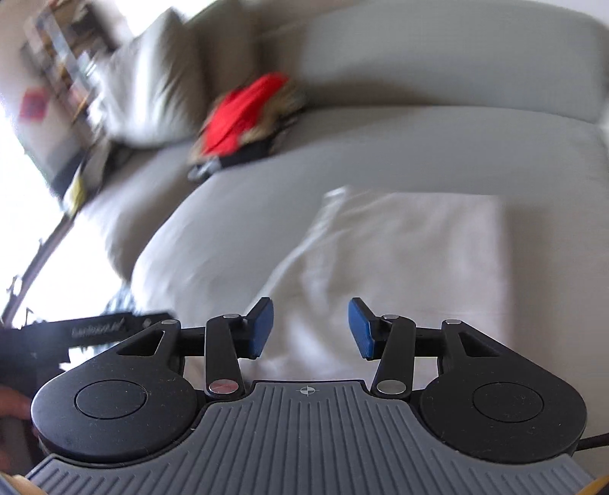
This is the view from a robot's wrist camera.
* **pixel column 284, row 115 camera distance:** 567mm
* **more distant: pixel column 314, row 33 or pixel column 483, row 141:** pixel column 314, row 33
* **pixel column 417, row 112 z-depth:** 506mm
